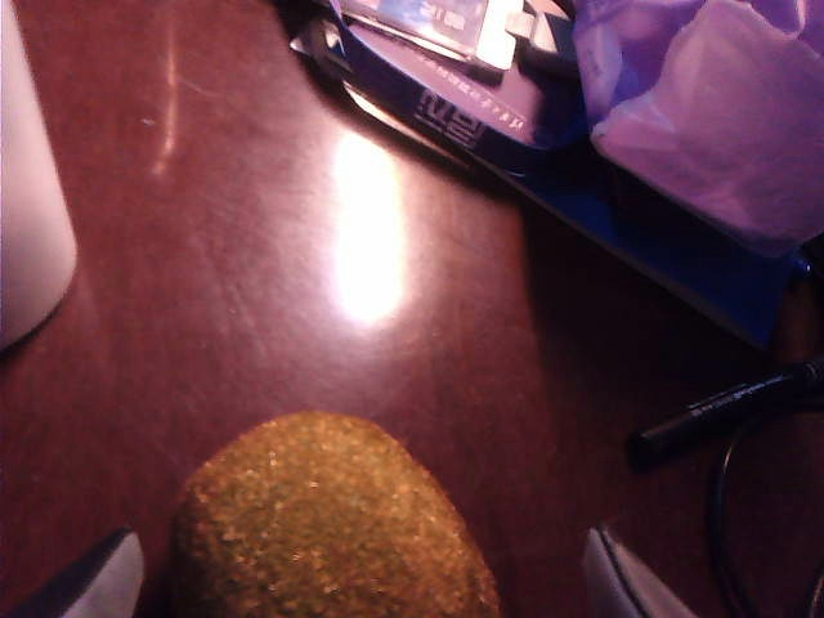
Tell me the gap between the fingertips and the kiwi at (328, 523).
0.011 m
